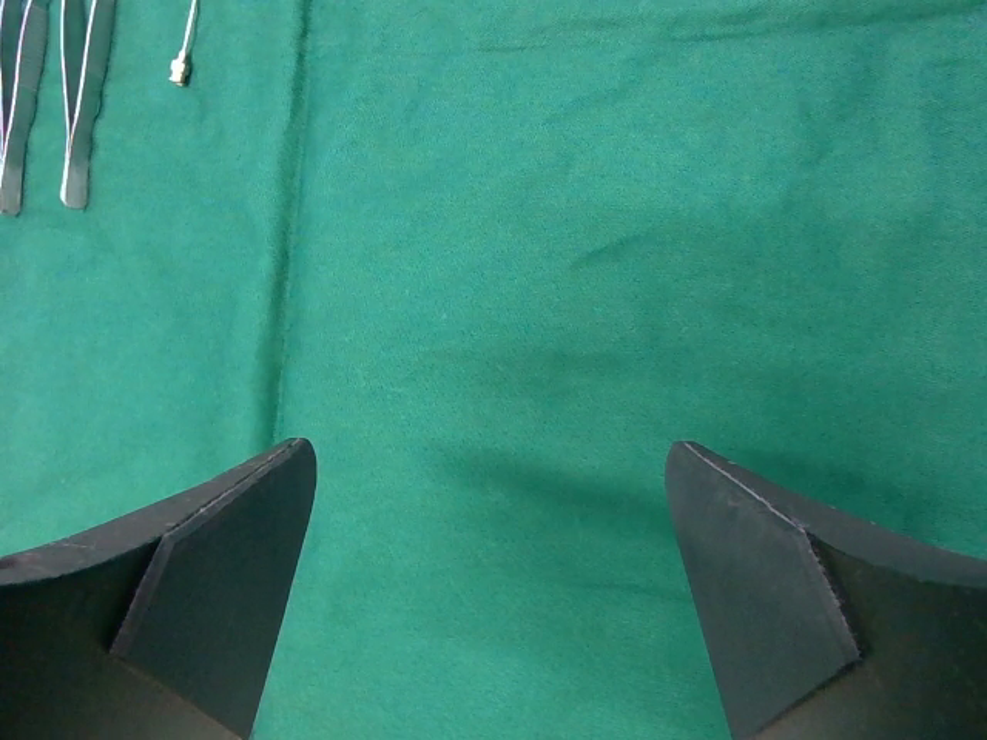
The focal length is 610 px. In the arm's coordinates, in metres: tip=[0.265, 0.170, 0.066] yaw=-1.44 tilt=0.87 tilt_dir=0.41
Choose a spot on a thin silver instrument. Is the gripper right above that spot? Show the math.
Thin silver instrument: at (87, 37)
Spot straight below the gripper: (539, 414)
Offset right in the image: about -0.200 m
Offset up in the image: about 0.154 m
Image right, in the arm's axes = (cos(yaw), sin(yaw)) = (cos(-1.44), sin(-1.44)) = (0.130, -0.991)
Image up, in the arm's axes = (-sin(yaw), cos(yaw)) = (0.991, 0.130)
Move = offset right * image right + offset up * image up = -0.200 * (0.130, -0.991) + 0.154 * (0.991, 0.130) = (0.127, 0.218) m
Goal = tip + move = (0.265, 0.170) + (0.127, 0.218) = (0.392, 0.388) m
Length of the move = sqrt(0.127^2 + 0.218^2) = 0.252 m
Lined up (within 0.02 m)? 0.252 >= 0.02, so no
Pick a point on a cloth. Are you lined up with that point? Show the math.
Cloth: at (488, 247)
Spot straight below the gripper: (539, 414)
Offset right in the image: about -0.020 m
Offset up in the image: about 0.058 m
Image right, in the arm's axes = (cos(yaw), sin(yaw)) = (cos(-1.44), sin(-1.44)) = (0.130, -0.991)
Image up, in the arm's axes = (-sin(yaw), cos(yaw)) = (0.991, 0.130)
Move = offset right * image right + offset up * image up = -0.020 * (0.130, -0.991) + 0.058 * (0.991, 0.130) = (0.055, 0.027) m
Goal = tip + move = (0.265, 0.170) + (0.055, 0.027) = (0.320, 0.197) m
Length of the move = sqrt(0.055^2 + 0.027^2) = 0.061 m
Lined up (within 0.02 m)? 0.061 >= 0.02, so no
